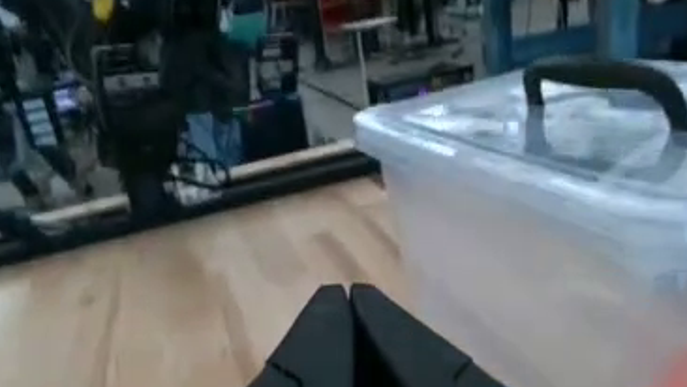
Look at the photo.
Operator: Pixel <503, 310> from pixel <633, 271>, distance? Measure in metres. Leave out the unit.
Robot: 0.113
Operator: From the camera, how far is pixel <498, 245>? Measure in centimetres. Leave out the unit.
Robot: 31.1
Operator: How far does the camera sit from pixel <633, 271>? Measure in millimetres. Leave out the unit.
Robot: 225
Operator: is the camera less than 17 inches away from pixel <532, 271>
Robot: Yep.
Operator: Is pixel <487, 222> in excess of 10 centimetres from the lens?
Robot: Yep.
